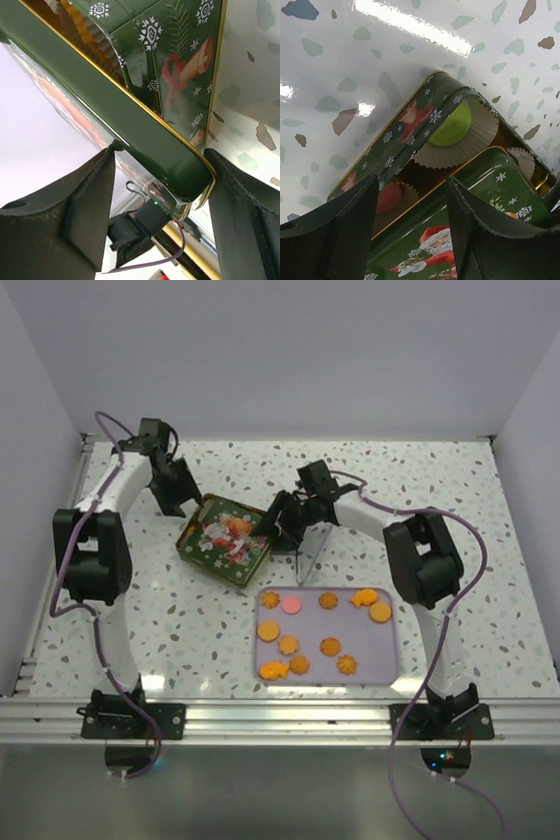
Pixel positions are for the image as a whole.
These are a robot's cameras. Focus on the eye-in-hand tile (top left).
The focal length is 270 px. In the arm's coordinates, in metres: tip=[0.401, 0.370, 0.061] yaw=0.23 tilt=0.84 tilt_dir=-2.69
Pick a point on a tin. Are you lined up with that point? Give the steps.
Tin: pixel (166, 24)
Where the gripper would land, going straight down: (199, 119)
Offset right in the image: about -0.013 m
Offset up in the image: about 0.070 m
Image right, in the arm's axes = (cos(yaw), sin(yaw)) = (cos(0.23), sin(0.23)) = (0.974, 0.228)
Image up, in the arm's axes = (-sin(yaw), cos(yaw)) = (-0.228, 0.974)
Move = offset right * image right + offset up * image up = -0.013 * (0.974, 0.228) + 0.070 * (-0.228, 0.974) = (-0.029, 0.065) m
Target = tip + move = (0.401, 0.370) + (-0.029, 0.065) = (0.372, 0.435) m
Distance to move = sqrt((-0.029)^2 + 0.065^2) = 0.071 m
Lined up (within 0.02 m)? 0.071 >= 0.02, so no
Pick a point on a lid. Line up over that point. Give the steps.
Lid: pixel (75, 81)
Where the gripper would land, going straight down: (199, 119)
Offset right in the image: about -0.026 m
Offset up in the image: about 0.054 m
Image right, in the arm's axes = (cos(yaw), sin(yaw)) = (cos(0.23), sin(0.23)) = (0.974, 0.228)
Image up, in the arm's axes = (-sin(yaw), cos(yaw)) = (-0.228, 0.974)
Move = offset right * image right + offset up * image up = -0.026 * (0.974, 0.228) + 0.054 * (-0.228, 0.974) = (-0.038, 0.047) m
Target = tip + move = (0.401, 0.370) + (-0.038, 0.047) = (0.363, 0.417) m
Distance to move = sqrt((-0.038)^2 + 0.047^2) = 0.060 m
Lined up to begin with (within 0.02 m)? 0.060 >= 0.02, so no
